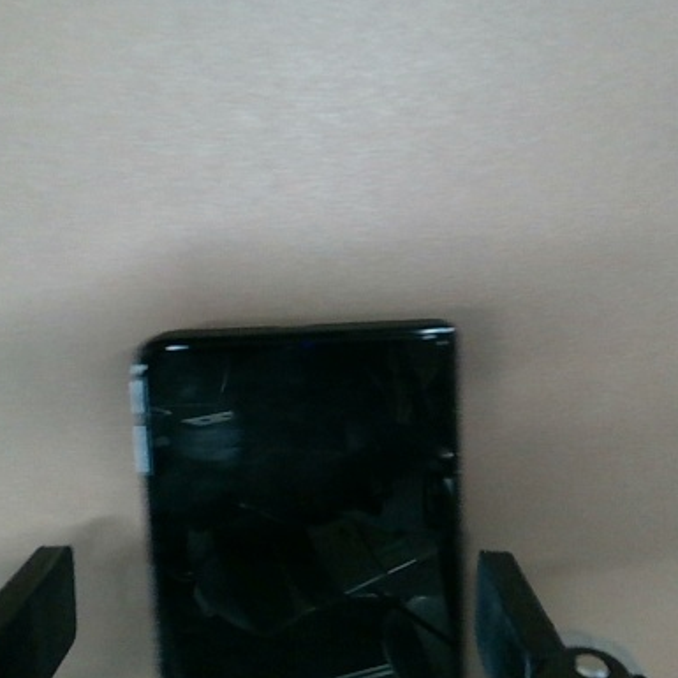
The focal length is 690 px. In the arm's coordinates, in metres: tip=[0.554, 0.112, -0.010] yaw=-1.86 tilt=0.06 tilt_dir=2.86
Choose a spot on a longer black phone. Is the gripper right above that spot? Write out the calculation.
Longer black phone: pixel (298, 520)
Going straight down, the gripper lands at: (277, 565)
Error right in the image ≈ 0.006 m
Error up in the image ≈ 0.018 m
Image right, in the arm's axes = (cos(yaw), sin(yaw)) = (cos(-1.86), sin(-1.86)) = (-0.285, -0.958)
Image up, in the arm's axes = (-sin(yaw), cos(yaw)) = (0.958, -0.285)
Move = error right × image right + error up × image up = 0.006 × (-0.285, -0.958) + 0.018 × (0.958, -0.285) = (0.016, -0.011) m
Goal = tip + move = (0.554, 0.112) + (0.016, -0.011) = (0.570, 0.101) m
Length of the move = √(0.016² + (-0.011)²) = 0.019 m
Lined up (within 0.02 m)? 0.019 < 0.02, so yes
